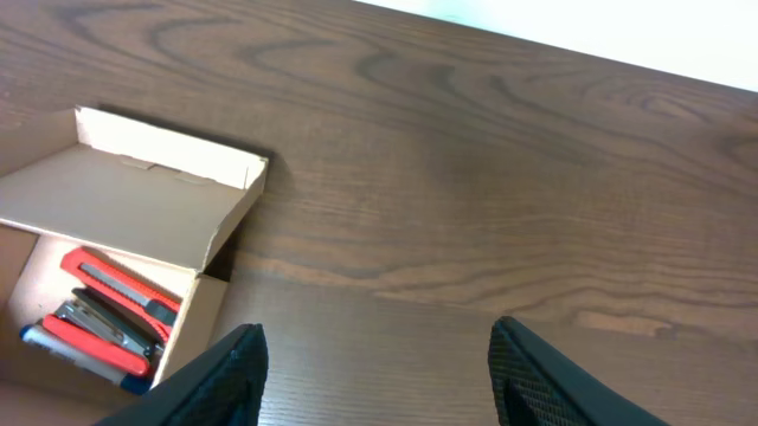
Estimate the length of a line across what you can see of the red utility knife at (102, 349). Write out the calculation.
True size ≈ 10.1 cm
Edge pixels: (43, 321), (147, 371)
Size in the image = sqrt((147 - 43)^2 + (371 - 321)^2) = 115 px
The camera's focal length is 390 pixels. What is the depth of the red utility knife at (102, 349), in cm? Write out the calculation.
Distance from the camera = focal length * true size / size in the image = 390 * 10.1 / 115 = 34.3 cm
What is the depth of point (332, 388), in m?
0.376
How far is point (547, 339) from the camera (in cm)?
41.4
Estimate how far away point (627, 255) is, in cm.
44.9
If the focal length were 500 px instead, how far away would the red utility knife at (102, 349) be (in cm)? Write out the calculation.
Distance from the camera = focal length * true size / size in the image = 500 * 10.1 / 115 = 43.9 cm
